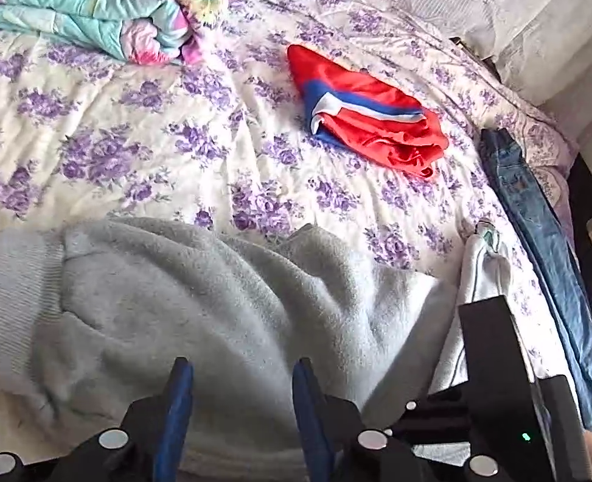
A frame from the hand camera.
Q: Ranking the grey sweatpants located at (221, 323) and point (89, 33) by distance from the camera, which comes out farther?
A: Point (89, 33).
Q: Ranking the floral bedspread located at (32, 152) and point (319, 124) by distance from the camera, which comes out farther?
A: Point (319, 124).
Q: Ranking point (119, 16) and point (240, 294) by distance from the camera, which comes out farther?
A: Point (119, 16).
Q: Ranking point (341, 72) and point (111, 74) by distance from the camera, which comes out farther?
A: Point (341, 72).
